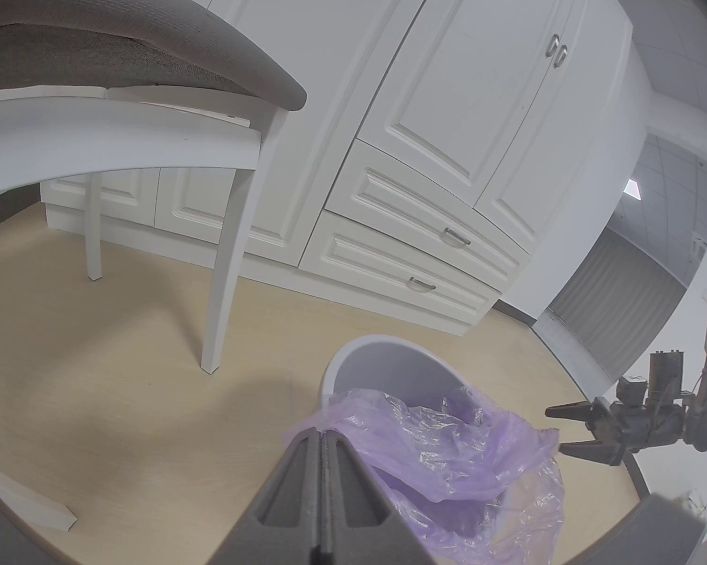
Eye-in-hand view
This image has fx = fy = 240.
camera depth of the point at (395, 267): 74.1 cm
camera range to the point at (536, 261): 169.6 cm
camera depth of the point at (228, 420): 31.0 cm
